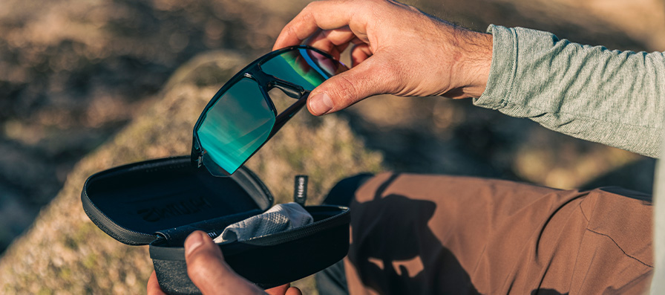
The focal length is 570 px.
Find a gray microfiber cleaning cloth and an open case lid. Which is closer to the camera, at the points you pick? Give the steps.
Gray microfiber cleaning cloth: pixel (267, 223), depth ≈ 42.9 cm
Open case lid: pixel (167, 198), depth ≈ 49.5 cm
Compare the depths: 42.9 < 49.5
Closer: gray microfiber cleaning cloth
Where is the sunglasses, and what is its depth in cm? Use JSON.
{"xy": [255, 105], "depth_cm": 47.6}
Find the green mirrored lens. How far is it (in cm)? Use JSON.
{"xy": [236, 125], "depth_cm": 47.1}
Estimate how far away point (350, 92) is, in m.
0.459
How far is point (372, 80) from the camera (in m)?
0.463
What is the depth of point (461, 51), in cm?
47.2
